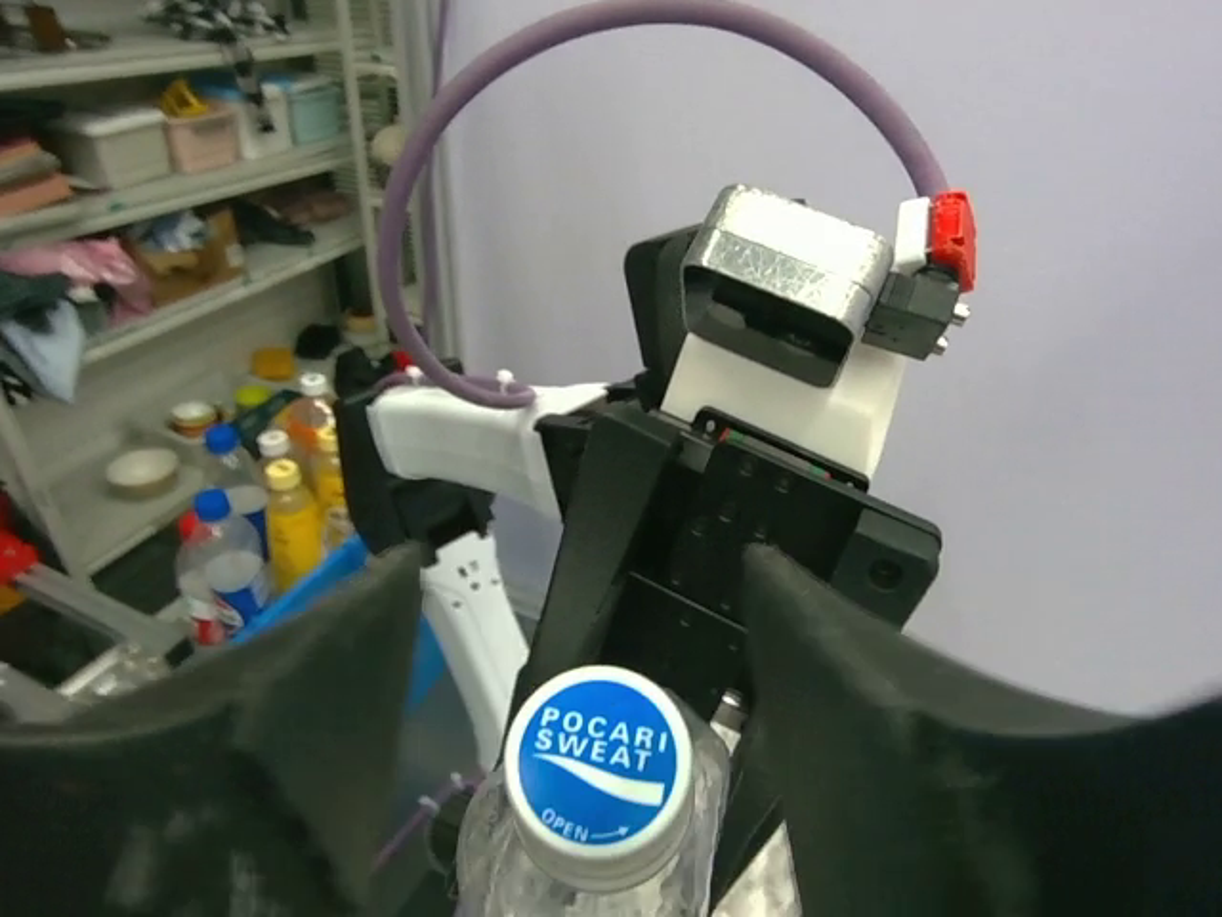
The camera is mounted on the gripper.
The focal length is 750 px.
[request] If someone blew on the bottle near 294,524 from the side facing away from the middle of the photo, which way would it drift in the image, right or left?
[reply] Right.
[request] If the rule is 'grab the cap near 600,740 unless it is closer to the camera than the bottle near 294,524', should the cap near 600,740 be grabbed?
[reply] No.
[request] If the bottle near 294,524 were pushed to the left in the image, would it end up nearer the photo's centre?
[reply] No.
